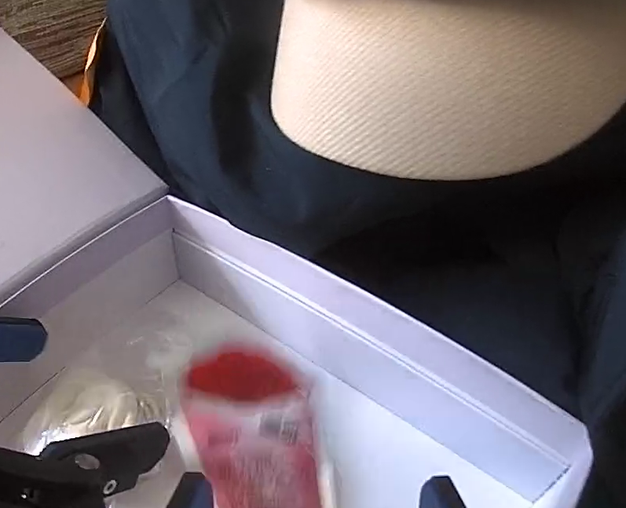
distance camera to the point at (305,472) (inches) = 6.6
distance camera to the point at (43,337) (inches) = 7.4
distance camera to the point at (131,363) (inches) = 8.8
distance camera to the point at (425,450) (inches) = 7.5
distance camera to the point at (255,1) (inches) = 7.8
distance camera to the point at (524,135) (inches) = 5.0
